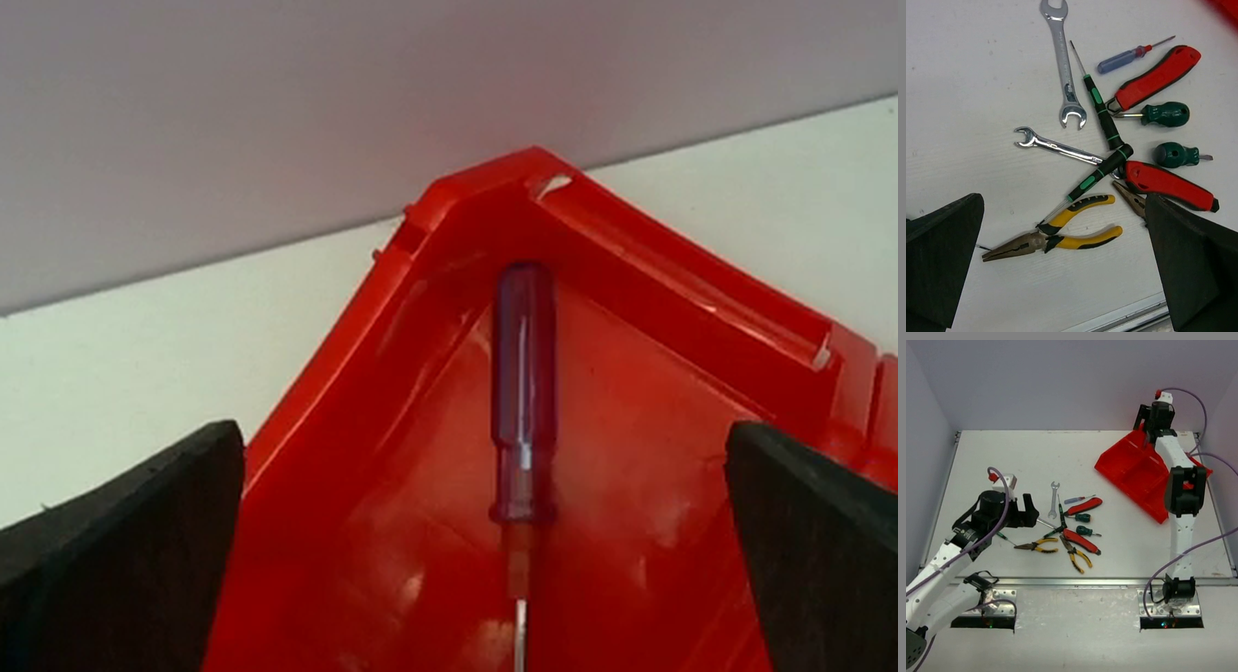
pointing line of jaws within 4 centimetres of the red tray @ 461,187 Yep
Before grasping the blue-handled screwdriver @ 522,366, does the gripper need to go left? Nope
How far should I advance the hand so its fingertips are level with the blue-handled screwdriver @ 522,366? 8.2 centimetres
how far forward along the approach axis is the red tray @ 461,187 relative to the finger tips 9.2 centimetres
